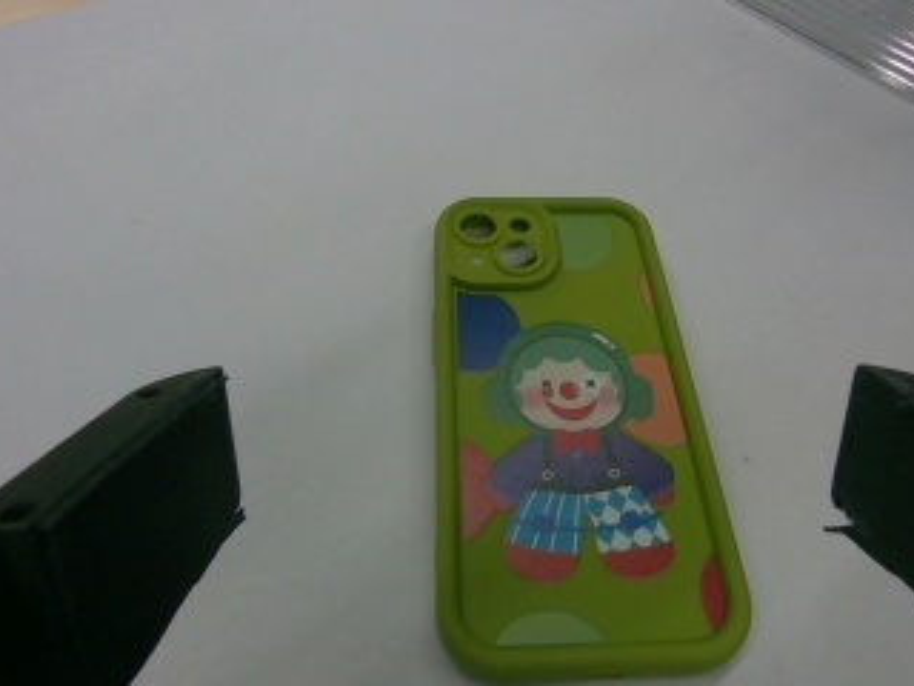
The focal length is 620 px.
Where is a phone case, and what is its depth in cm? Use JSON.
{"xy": [592, 578], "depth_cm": 15.0}
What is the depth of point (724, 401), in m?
0.194
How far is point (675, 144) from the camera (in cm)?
26.5
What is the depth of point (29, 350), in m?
0.190
